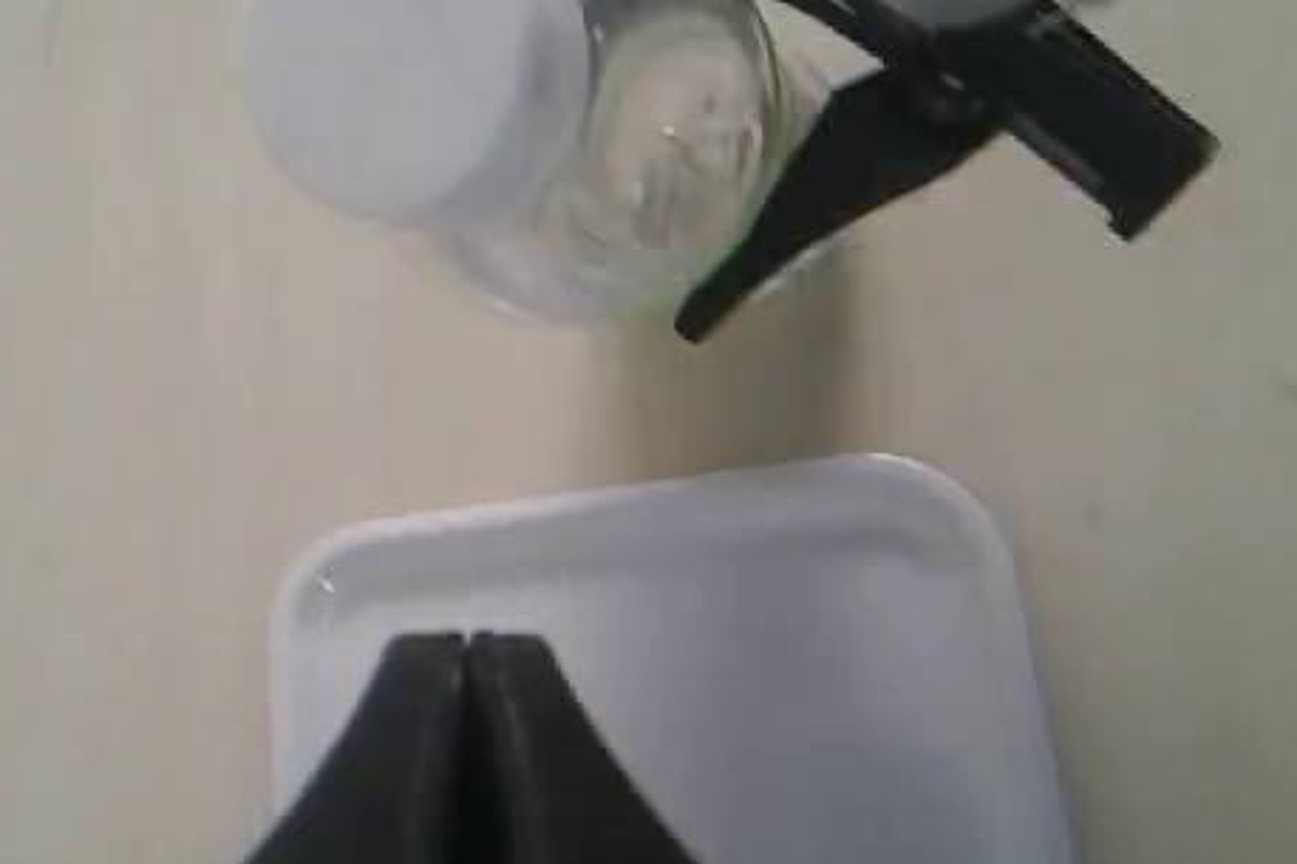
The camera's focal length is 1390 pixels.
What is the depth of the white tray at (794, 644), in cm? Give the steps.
Physical size ≈ 19.1 cm
Edges: (344, 531), (1063, 822)
Apparent size = √((1063 − 344)² + (822 − 531)²) = 776 px
Distance from the camera = focal length × physical size / apparent size = 1390 × 19.1 / 776 = 34.2 cm
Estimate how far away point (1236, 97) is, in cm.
35.0
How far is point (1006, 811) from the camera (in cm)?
32.4
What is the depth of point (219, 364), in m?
0.422
